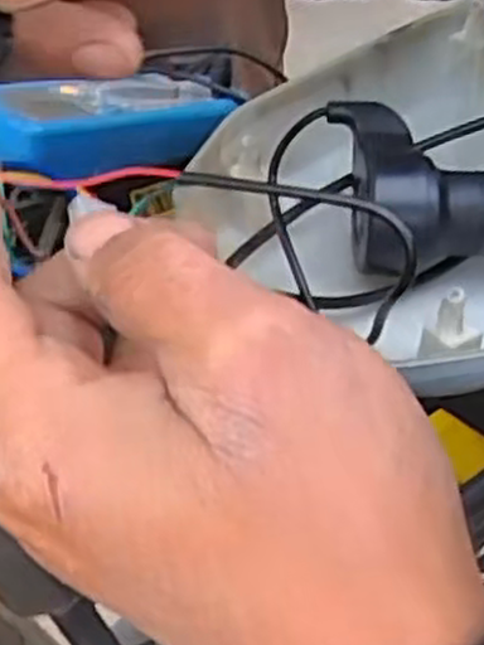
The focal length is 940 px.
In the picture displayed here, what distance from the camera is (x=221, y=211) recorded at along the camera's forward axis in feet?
1.245

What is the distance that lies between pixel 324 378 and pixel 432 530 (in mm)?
32

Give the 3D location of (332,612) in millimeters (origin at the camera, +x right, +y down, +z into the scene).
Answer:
(15, 48, 158)

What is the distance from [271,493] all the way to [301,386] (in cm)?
1.9

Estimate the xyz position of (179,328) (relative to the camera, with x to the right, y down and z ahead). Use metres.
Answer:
(-0.011, 0.001, 0.173)

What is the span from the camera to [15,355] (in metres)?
0.181

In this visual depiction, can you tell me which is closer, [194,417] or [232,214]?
[194,417]

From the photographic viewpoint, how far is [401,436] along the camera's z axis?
166 millimetres

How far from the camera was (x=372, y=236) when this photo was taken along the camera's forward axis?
0.352m

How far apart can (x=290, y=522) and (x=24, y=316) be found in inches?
2.77

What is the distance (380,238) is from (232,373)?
0.200 meters

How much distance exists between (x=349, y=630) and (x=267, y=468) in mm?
30

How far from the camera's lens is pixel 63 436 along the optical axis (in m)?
0.167

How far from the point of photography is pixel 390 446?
165 millimetres

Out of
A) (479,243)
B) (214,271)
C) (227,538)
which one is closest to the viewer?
(227,538)

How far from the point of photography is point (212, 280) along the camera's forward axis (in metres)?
0.177

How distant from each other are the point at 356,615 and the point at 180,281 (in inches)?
2.66

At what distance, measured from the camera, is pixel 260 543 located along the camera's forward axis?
0.158 meters

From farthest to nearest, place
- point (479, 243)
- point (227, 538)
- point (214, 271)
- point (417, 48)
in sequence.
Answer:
1. point (417, 48)
2. point (479, 243)
3. point (214, 271)
4. point (227, 538)

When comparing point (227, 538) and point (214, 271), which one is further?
point (214, 271)

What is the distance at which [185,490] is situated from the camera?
158 mm

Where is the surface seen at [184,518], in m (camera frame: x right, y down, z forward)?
(-0.009, 0.032, 0.158)
